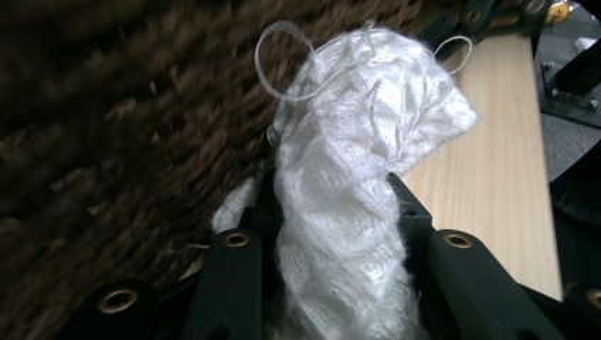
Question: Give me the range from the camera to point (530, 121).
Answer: 18 cm

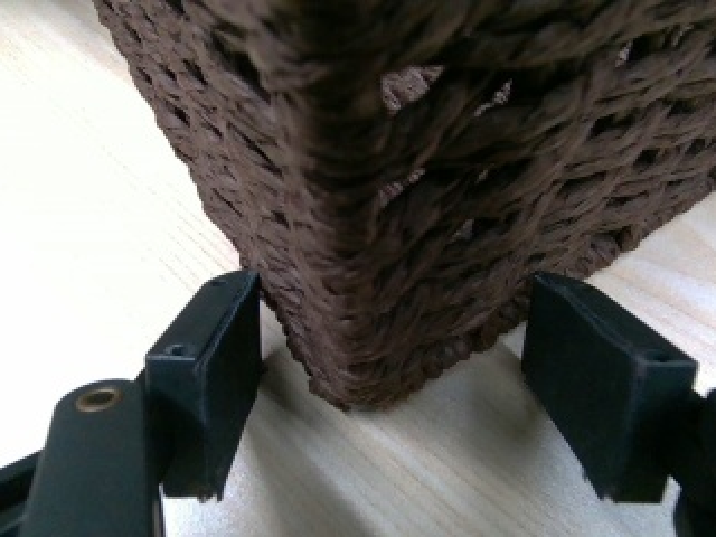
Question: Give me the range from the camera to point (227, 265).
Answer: 12 cm

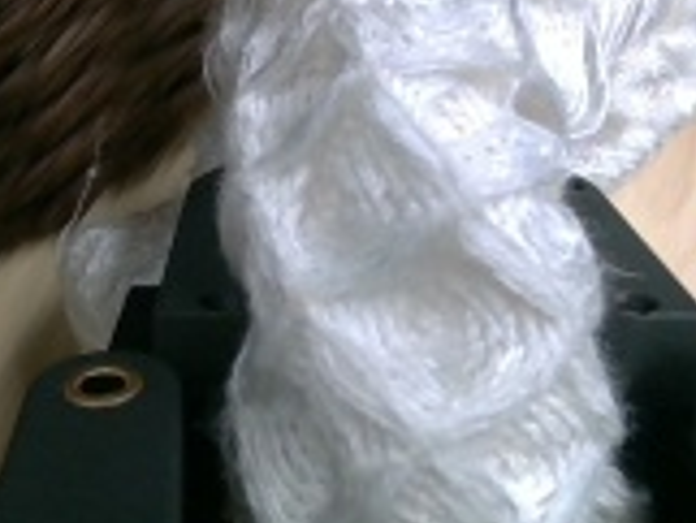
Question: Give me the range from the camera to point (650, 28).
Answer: 9 cm

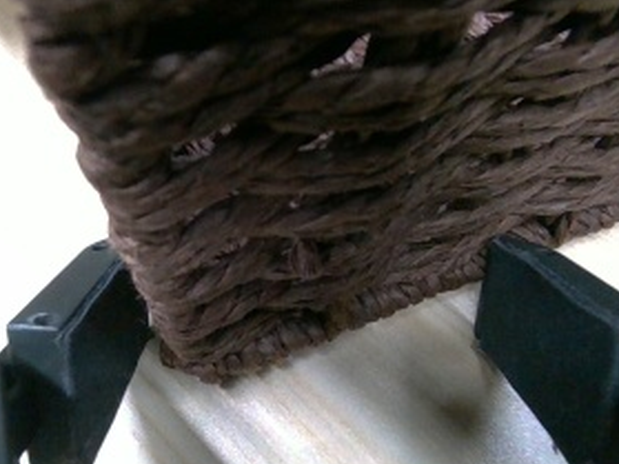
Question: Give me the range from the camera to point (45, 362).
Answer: 6 cm

